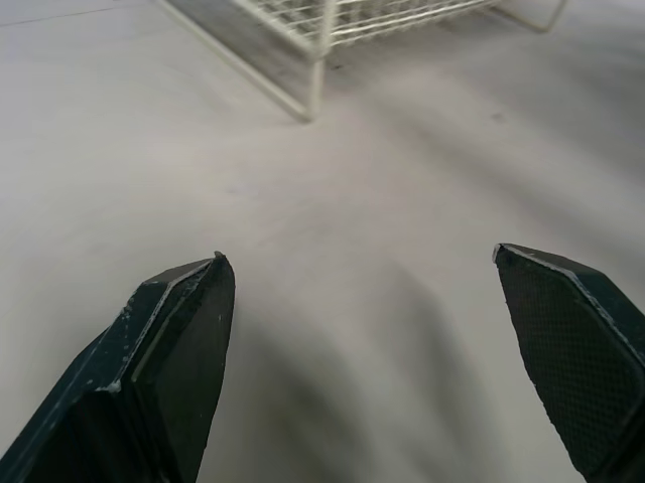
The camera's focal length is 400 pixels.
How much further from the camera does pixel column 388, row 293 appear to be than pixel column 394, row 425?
28 mm
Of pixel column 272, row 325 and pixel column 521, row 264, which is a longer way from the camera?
pixel column 272, row 325
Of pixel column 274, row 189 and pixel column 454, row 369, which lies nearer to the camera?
pixel column 454, row 369
